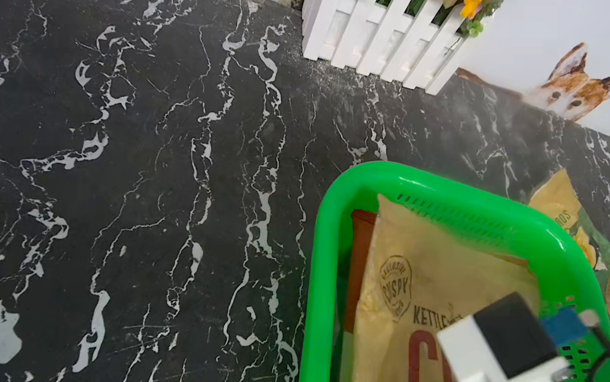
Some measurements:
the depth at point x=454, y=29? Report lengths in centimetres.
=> Roughly 40.3 cm.
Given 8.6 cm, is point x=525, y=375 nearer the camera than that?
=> No.
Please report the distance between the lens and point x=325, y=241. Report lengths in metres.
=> Roughly 0.226 m.
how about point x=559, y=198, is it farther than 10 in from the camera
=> Yes.
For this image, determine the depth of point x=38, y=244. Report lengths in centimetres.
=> Roughly 26.9 cm.
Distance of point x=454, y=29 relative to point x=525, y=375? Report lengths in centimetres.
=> Roughly 37.0 cm.
